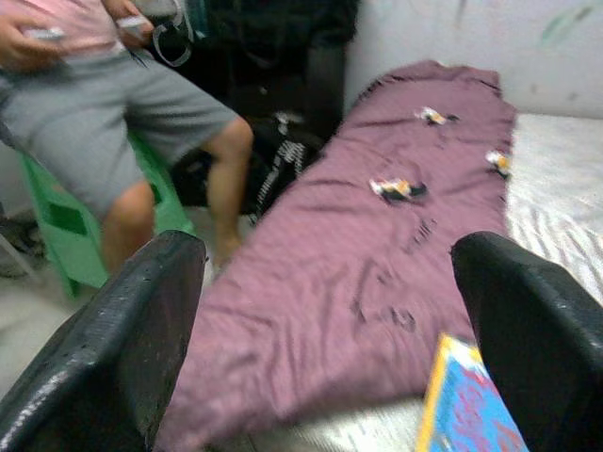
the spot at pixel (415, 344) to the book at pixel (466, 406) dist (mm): 82
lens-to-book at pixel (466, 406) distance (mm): 427
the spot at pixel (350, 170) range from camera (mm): 937
